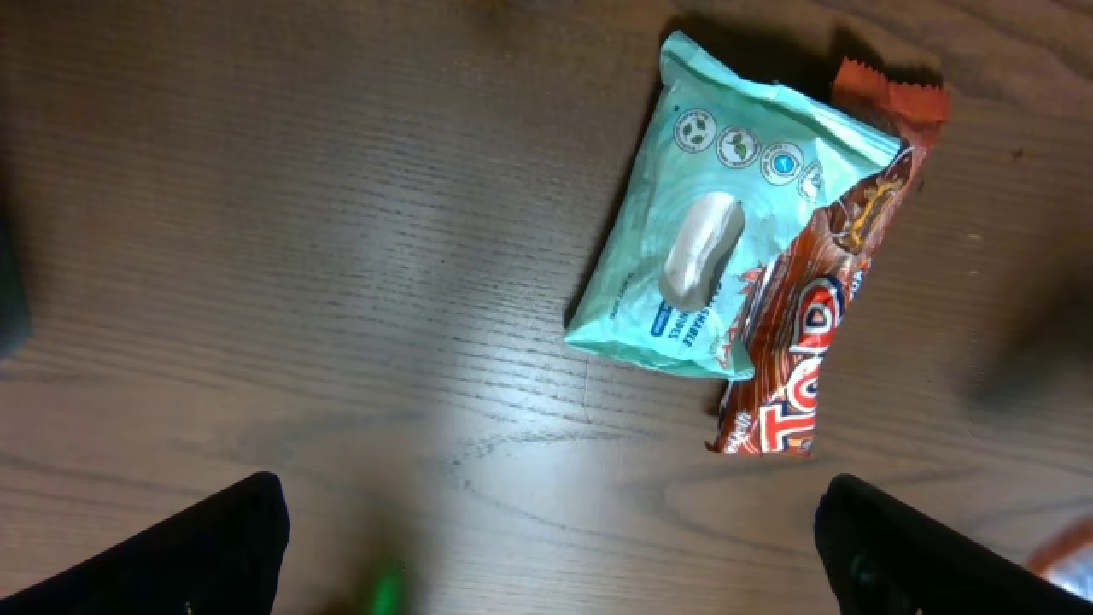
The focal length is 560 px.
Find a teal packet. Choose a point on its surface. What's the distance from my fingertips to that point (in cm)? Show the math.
Where the fingertips would meet: at (544, 505), depth ≈ 9.5 cm
Teal packet: at (753, 154), depth ≈ 17.9 cm
Ahead = object depth - fingertip depth = 17.9 - 9.5 = 8.4 cm
Right of the fingertips ≈ 6.7 cm
Down from the fingertips ≈ -8.4 cm
Straight-line distance = √(ahead² + right² + down²) = √(8.4² + 6.7² + (-8.4)²) = 13.6 cm
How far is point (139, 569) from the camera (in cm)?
6.3
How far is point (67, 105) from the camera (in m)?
0.200
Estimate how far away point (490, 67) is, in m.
0.198
